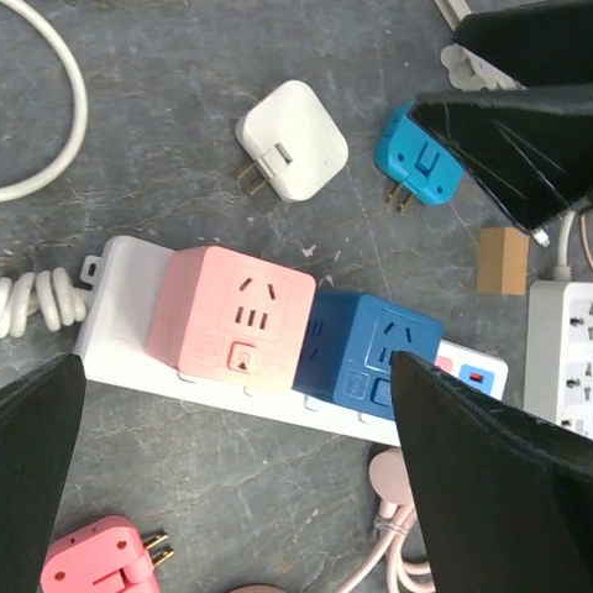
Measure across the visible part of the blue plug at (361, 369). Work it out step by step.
True size ≈ 5.8 cm
Endpoints: (350, 407), (384, 299)
Apparent size = √((384 - 350)² + (407 - 299)²) = 113 px
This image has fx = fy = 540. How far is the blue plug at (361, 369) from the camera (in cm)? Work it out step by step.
Depth = focal length · true size / apparent size = 540 · 5.8 / 113 = 27.7 cm
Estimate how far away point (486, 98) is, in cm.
22.4
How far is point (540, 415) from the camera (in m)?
0.431
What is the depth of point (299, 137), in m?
0.332
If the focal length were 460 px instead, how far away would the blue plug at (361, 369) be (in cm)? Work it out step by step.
Depth = focal length · true size / apparent size = 460 · 5.8 / 113 = 23.6 cm
